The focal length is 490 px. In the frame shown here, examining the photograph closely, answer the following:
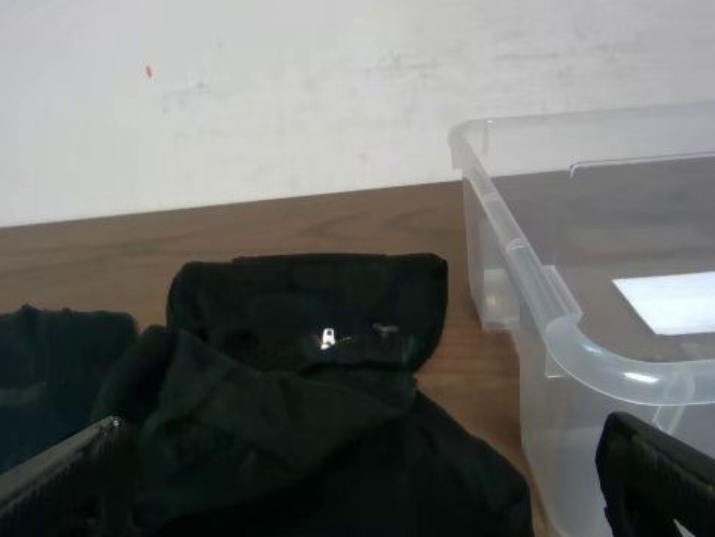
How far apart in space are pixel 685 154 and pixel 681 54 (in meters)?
0.273

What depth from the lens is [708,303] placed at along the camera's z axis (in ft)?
1.175

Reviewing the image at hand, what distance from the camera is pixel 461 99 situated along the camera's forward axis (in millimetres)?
571

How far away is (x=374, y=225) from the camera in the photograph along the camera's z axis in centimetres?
53.5

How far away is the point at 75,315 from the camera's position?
378 millimetres

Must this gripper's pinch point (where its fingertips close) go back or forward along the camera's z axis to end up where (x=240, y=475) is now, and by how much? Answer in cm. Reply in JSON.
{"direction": "forward", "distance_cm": 11.9}

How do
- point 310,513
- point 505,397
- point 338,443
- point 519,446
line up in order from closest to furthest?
point 310,513, point 338,443, point 519,446, point 505,397

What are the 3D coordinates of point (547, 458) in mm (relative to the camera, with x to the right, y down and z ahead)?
(91, 91, 231)

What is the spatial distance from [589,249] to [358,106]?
307 mm

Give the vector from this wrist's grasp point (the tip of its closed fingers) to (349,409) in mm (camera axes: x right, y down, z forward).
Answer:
(-3, 35, 140)

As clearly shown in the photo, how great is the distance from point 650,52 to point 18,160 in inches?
29.87

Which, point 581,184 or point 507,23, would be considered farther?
point 507,23

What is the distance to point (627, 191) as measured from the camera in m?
0.385

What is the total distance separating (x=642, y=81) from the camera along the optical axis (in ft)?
1.873

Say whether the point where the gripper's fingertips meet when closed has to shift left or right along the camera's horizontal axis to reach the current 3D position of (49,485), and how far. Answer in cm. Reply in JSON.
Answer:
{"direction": "left", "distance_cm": 4.6}

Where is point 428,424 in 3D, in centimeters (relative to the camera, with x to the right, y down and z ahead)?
(3.7, 8.3, 25.6)

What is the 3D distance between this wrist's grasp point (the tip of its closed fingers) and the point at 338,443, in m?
0.139

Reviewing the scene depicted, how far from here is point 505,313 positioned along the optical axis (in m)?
0.367

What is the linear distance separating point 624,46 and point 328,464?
573 millimetres

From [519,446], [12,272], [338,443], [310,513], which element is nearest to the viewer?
[310,513]

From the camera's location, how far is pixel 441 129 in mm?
587

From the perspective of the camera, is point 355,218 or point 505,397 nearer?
point 505,397

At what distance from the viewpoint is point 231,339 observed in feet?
1.009

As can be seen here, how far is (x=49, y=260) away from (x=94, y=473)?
54.1cm

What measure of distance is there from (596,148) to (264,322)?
0.920 ft

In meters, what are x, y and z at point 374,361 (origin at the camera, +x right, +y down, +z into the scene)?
(0.011, 0.058, 0.302)

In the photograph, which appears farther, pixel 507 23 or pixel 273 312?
pixel 507 23
